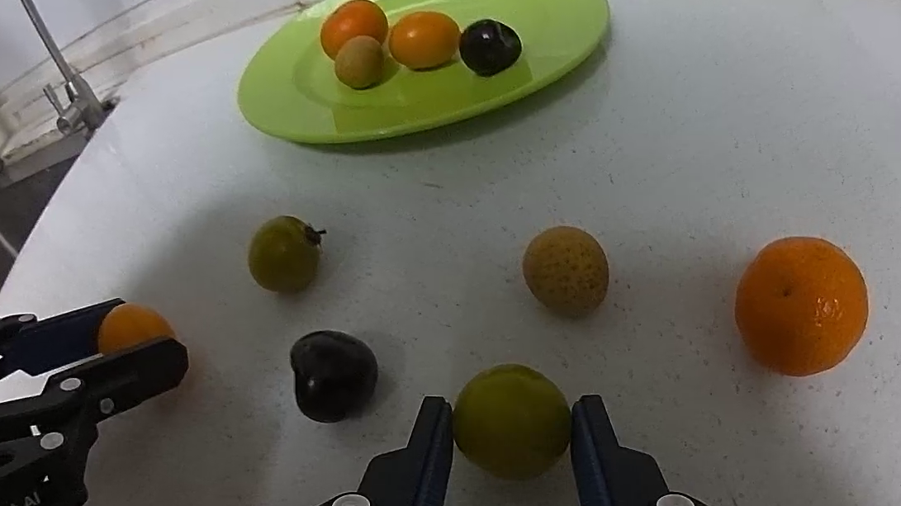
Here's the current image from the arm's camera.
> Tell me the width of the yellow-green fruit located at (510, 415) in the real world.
about 28 millimetres
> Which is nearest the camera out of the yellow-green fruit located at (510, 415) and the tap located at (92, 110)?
the yellow-green fruit
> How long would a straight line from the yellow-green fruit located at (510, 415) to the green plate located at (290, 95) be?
about 227 millimetres
